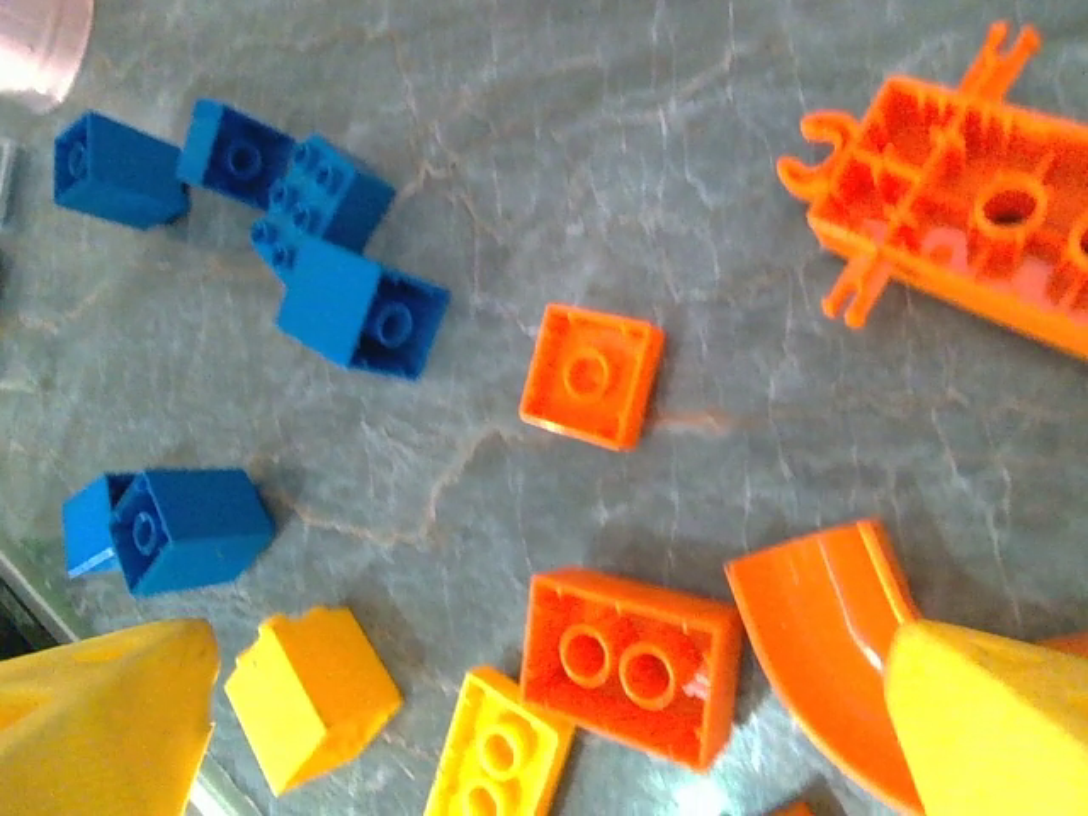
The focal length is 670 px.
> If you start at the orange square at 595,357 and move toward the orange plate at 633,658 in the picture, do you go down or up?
down
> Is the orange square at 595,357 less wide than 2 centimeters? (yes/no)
no
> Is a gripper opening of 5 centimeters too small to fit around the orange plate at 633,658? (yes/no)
no
